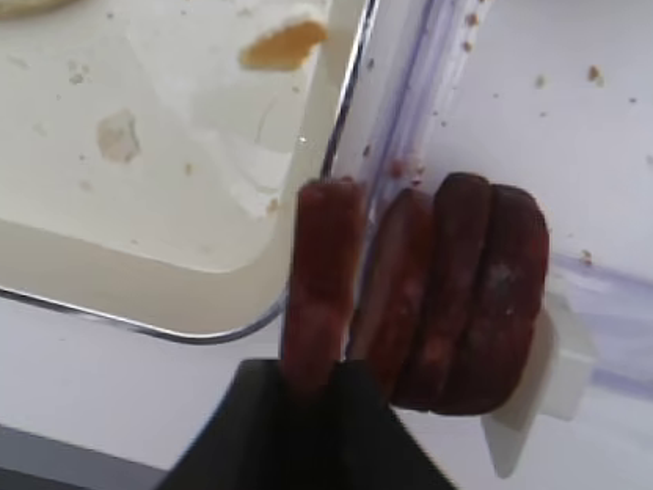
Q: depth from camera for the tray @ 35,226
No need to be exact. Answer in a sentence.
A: The tray @ 35,226 sits about 22 cm away.
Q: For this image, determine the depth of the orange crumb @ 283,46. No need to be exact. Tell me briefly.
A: 20 cm.
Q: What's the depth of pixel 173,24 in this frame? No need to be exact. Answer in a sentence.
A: It's 20 cm away.
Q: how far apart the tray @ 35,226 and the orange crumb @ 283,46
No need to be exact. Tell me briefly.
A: approx 9 cm
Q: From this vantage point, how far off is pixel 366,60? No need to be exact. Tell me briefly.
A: Estimated at 20 cm.
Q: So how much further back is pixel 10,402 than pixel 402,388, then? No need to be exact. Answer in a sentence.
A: It's 8 cm deeper.
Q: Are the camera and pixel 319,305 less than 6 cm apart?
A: no
